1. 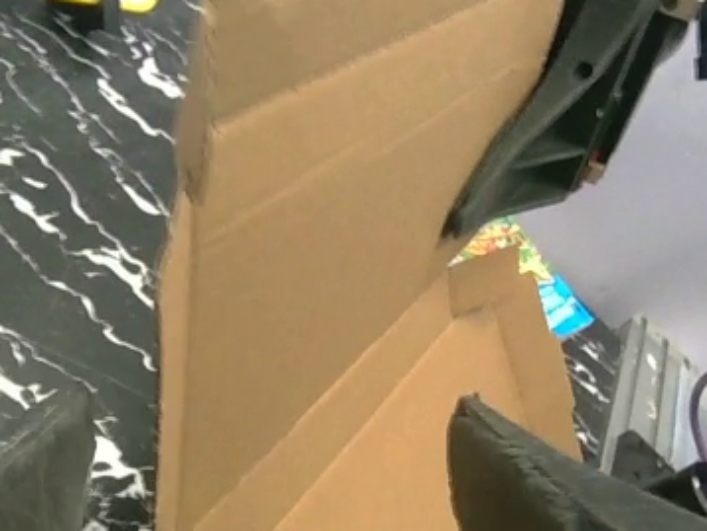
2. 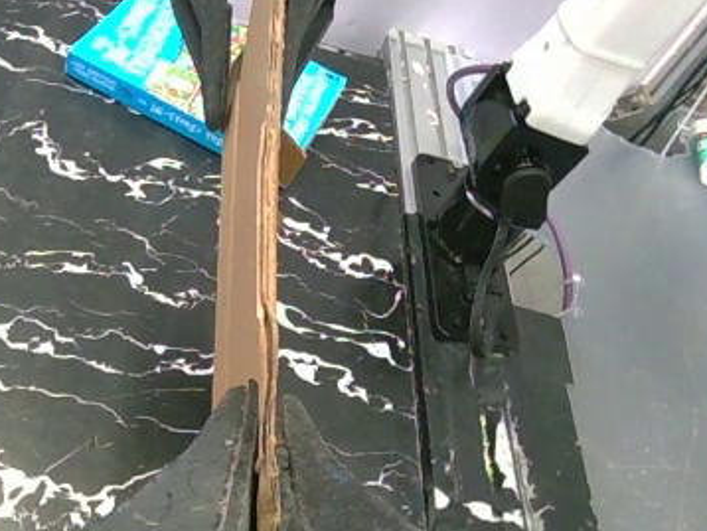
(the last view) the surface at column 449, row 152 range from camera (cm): 73
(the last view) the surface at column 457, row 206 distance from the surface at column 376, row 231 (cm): 7
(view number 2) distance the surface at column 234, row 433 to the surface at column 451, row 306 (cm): 49
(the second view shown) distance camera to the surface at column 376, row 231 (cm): 62
